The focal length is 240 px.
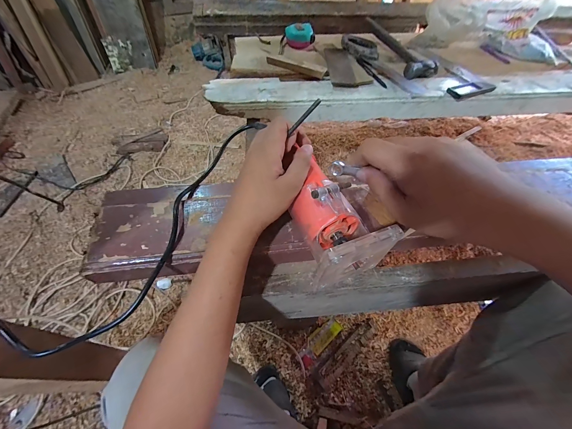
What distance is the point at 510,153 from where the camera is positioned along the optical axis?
102.9cm

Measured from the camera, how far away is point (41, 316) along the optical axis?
0.756 m

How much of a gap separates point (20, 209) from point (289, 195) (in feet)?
4.092

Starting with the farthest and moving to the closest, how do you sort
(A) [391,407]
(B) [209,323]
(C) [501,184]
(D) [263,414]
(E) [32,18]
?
1. (E) [32,18]
2. (A) [391,407]
3. (D) [263,414]
4. (B) [209,323]
5. (C) [501,184]

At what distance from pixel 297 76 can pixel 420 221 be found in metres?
0.545

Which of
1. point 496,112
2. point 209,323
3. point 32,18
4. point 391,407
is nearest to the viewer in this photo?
point 209,323

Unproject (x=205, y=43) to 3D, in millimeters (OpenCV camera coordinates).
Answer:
(-504, -1073, 1532)

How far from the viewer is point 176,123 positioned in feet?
4.264

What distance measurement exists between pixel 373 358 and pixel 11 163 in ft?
5.467

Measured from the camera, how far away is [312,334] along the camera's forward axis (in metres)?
0.777

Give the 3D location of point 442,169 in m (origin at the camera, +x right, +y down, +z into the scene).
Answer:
(0.130, -0.037, 0.202)

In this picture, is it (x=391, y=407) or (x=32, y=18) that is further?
(x=32, y=18)

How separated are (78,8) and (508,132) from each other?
2275mm

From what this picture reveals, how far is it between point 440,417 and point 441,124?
1.159 meters

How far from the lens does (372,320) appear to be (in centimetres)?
79.8

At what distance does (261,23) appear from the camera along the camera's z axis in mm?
820

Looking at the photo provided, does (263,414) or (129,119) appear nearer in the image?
(263,414)

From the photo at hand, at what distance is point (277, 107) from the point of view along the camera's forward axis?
53.8cm

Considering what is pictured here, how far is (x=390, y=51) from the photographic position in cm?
68.7

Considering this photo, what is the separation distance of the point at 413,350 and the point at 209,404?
0.717 metres

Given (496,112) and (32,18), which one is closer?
(496,112)

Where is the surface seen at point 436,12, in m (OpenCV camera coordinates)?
(0.429, -0.573, 0.692)

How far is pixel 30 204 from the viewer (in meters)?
0.969
